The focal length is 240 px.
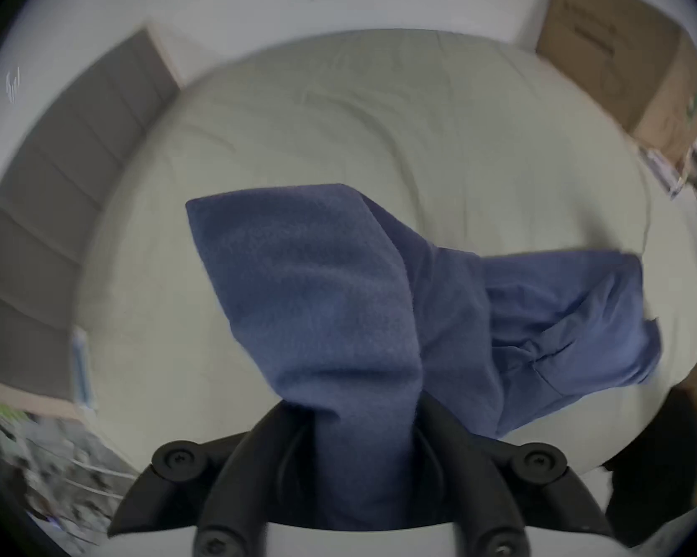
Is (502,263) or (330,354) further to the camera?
(502,263)

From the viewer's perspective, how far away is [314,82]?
38.8cm

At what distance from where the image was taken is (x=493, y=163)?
242 millimetres

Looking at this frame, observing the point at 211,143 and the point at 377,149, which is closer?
the point at 377,149

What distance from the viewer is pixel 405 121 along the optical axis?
29.1 centimetres

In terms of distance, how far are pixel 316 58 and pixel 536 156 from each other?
0.604 meters

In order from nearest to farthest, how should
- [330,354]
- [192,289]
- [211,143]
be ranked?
[330,354] → [192,289] → [211,143]

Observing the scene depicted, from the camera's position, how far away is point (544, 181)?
0.725 ft

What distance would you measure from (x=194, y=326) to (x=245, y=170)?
23.6cm

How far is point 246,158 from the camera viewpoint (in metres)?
0.328

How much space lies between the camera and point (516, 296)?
0.172 m

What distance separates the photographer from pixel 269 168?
30.7 centimetres

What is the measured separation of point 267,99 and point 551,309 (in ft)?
1.973

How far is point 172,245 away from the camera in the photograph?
0.303 m

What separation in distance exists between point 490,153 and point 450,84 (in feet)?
0.698

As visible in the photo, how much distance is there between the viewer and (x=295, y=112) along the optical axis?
13.82 inches

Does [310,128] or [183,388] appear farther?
[310,128]

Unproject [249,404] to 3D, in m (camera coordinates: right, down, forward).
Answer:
(-0.101, 0.129, 0.208)

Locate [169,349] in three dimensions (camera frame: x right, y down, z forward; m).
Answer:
(-0.236, 0.096, 0.248)

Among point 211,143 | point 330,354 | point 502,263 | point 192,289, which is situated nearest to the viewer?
point 330,354

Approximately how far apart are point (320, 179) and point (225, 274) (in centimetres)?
24.1

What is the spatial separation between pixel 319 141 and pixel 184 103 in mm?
808

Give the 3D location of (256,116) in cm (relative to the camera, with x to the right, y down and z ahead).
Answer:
(-18.7, -31.6, 37.6)
